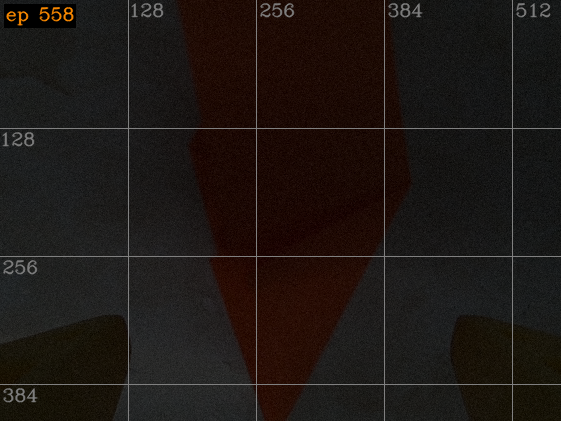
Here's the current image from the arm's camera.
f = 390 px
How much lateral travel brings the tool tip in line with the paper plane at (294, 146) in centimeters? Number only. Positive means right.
0.2
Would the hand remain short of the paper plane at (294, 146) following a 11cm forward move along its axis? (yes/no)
No.
